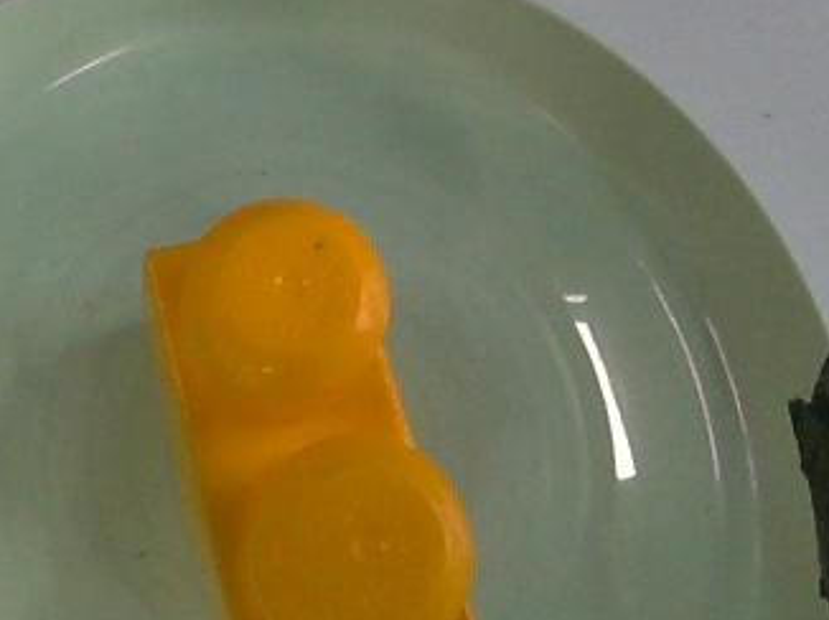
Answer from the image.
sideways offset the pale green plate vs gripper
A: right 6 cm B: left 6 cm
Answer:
B
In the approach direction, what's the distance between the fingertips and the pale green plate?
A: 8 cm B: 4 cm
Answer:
A
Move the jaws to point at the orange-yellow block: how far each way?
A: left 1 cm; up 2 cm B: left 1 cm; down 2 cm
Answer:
B
